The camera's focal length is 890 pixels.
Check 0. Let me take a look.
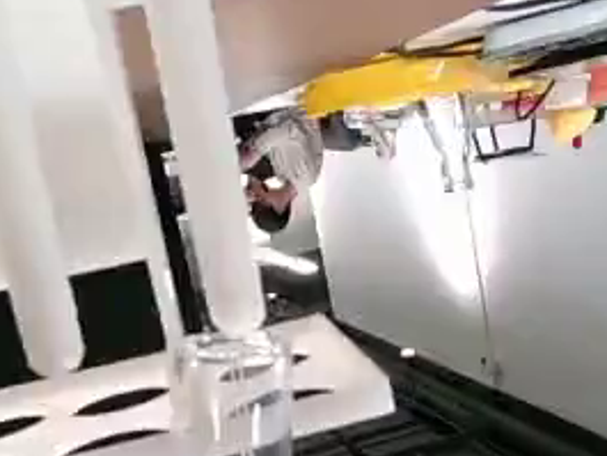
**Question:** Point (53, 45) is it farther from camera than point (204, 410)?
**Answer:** yes

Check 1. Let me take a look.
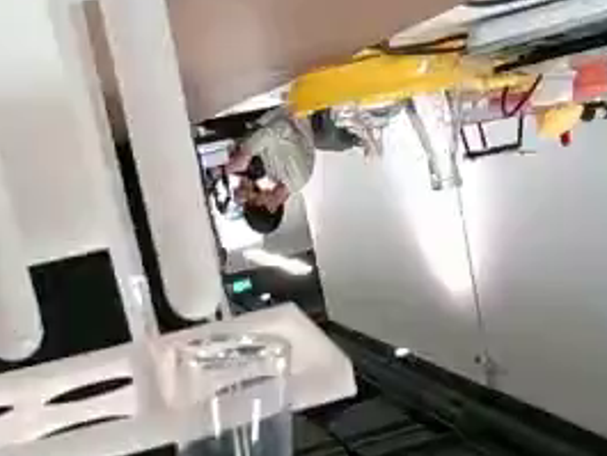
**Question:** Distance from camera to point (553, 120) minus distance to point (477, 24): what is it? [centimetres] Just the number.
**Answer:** 36.8

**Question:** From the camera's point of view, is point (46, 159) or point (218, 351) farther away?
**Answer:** point (46, 159)

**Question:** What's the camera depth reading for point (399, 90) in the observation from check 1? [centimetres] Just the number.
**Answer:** 77.8

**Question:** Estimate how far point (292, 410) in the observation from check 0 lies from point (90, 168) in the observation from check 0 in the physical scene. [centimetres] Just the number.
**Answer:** 6.7

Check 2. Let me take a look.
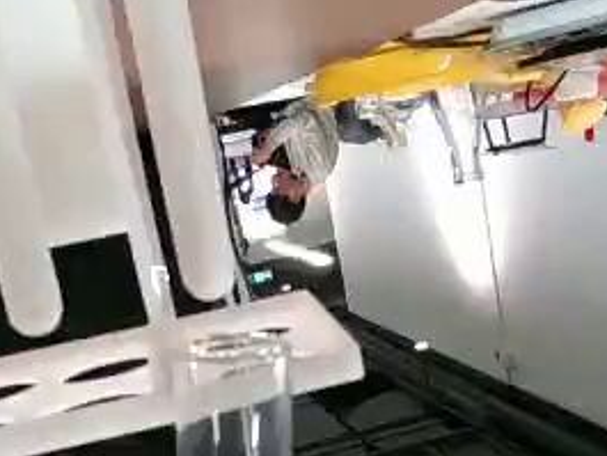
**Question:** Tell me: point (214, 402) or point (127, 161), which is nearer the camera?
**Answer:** point (214, 402)

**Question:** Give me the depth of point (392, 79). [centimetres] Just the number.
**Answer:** 78.6

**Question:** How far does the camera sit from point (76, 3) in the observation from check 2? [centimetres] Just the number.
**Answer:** 17.7

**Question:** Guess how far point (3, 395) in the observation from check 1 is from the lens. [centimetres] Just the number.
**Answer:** 19.6

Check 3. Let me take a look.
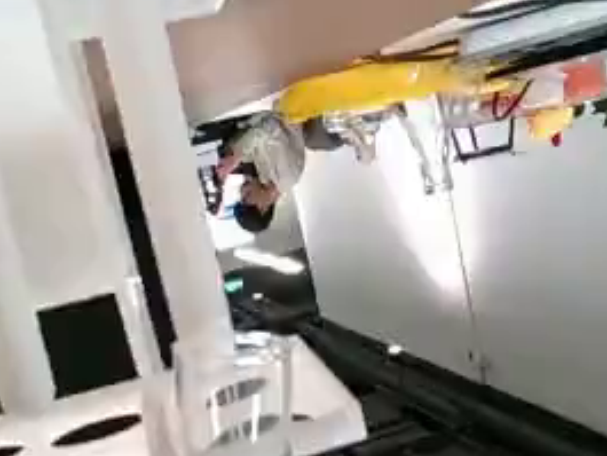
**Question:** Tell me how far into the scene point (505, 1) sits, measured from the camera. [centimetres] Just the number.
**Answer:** 51.5

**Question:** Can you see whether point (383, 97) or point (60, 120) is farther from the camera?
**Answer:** point (383, 97)

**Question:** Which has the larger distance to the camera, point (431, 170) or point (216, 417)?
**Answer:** point (431, 170)

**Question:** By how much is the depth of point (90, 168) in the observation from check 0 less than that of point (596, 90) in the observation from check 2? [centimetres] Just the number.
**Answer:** 82.8

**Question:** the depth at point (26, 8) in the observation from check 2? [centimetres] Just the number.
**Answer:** 17.8

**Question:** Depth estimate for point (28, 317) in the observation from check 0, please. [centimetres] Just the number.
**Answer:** 13.3

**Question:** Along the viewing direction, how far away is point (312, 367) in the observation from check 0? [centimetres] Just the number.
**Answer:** 17.4

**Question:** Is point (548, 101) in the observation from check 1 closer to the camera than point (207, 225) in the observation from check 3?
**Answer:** no

